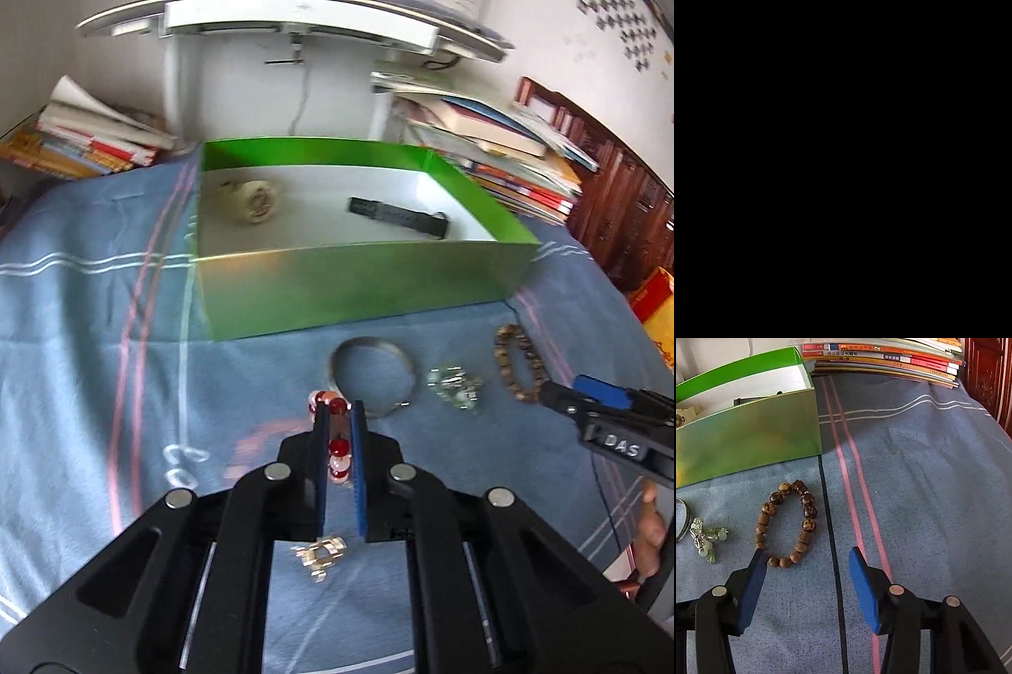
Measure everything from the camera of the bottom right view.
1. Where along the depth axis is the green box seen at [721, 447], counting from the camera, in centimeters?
15.0 centimeters
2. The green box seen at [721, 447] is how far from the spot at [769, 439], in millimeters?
45 millimeters
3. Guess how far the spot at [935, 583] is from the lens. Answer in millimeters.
129 millimeters
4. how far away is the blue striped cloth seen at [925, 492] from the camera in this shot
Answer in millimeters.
173 millimeters
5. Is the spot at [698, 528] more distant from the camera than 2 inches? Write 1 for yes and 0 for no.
1
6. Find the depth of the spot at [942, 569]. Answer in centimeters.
13.5 centimeters
